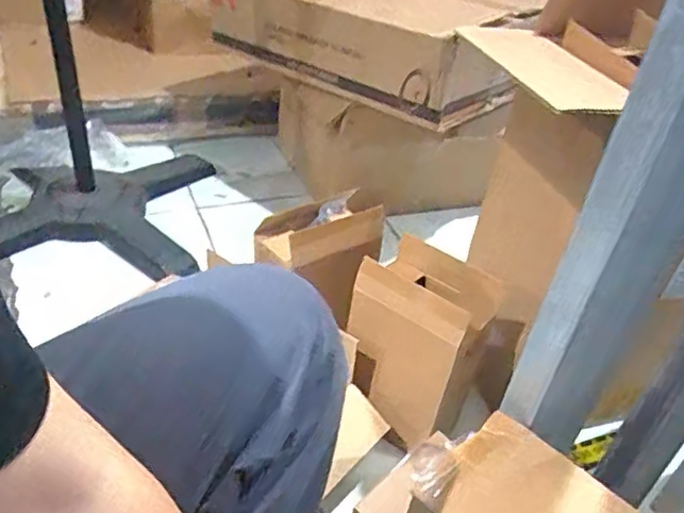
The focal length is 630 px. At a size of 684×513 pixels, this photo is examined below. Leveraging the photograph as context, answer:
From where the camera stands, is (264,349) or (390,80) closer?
(264,349)

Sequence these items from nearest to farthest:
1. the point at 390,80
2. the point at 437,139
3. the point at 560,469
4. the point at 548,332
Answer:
the point at 560,469 < the point at 548,332 < the point at 390,80 < the point at 437,139

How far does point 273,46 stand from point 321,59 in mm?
138

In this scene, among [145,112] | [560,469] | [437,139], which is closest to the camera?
[560,469]

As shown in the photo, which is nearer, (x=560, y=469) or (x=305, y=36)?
(x=560, y=469)

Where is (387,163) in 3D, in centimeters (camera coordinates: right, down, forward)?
(10.5, -21.5, 146.4)

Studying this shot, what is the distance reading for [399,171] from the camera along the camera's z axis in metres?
1.464

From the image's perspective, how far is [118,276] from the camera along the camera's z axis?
1223 mm

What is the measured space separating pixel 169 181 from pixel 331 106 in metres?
0.442

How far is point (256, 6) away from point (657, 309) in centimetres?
93.2

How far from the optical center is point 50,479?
0.306 meters

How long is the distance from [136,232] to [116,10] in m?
0.935

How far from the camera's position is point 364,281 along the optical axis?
2.759ft

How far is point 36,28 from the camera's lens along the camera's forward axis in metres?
1.719

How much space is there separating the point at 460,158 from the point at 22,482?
1.171 meters

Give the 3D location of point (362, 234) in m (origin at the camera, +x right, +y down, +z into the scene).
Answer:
(0.029, -0.032, 0.921)

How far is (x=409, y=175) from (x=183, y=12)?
0.723 metres

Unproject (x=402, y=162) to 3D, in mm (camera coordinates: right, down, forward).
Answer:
(138, -214, 1444)

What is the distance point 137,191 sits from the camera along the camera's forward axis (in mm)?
1352

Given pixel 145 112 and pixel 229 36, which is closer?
pixel 229 36

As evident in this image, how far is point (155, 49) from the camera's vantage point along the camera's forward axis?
5.700 ft

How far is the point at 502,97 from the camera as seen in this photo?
117.8cm

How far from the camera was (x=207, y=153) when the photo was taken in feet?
5.130
